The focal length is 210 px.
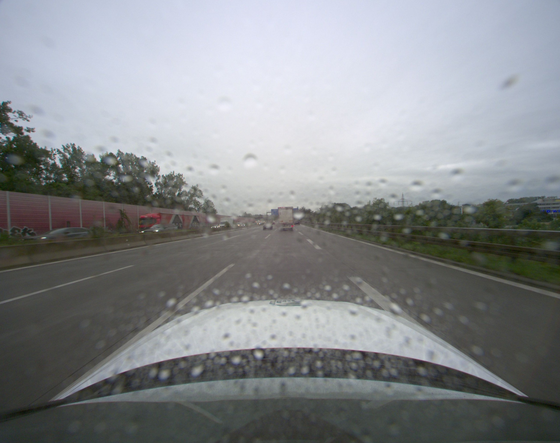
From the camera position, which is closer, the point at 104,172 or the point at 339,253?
the point at 339,253

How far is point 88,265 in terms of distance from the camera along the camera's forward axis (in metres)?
8.22

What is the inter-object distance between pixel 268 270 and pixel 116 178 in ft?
263

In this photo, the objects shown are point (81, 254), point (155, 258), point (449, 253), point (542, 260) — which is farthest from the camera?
point (81, 254)

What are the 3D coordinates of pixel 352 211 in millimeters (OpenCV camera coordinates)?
(24718, -2949, 75267)

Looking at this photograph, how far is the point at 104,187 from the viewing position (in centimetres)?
4601

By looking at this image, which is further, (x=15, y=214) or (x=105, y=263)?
(x=15, y=214)

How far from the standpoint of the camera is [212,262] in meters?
8.08

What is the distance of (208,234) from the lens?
28399 millimetres

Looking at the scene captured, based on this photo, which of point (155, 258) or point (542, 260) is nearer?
point (542, 260)

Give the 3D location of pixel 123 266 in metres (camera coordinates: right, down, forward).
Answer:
(-5.99, 1.69, 7.83)

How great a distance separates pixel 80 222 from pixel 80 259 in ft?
101

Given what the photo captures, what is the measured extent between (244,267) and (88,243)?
10.2 meters

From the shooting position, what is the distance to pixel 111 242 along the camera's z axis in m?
12.9

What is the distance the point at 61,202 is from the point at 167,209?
1017 inches

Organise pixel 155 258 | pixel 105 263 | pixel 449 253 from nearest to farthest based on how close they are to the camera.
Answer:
pixel 449 253 < pixel 105 263 < pixel 155 258

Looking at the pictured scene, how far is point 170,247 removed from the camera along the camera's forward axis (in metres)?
13.8

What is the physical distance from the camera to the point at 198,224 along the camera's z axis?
51861 mm

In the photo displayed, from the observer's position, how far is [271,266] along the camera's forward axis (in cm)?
721

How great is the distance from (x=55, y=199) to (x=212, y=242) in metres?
28.0

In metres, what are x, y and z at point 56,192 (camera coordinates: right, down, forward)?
(-34.28, -4.12, 31.63)

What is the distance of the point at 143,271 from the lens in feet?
22.4

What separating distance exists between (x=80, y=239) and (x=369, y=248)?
1706 centimetres
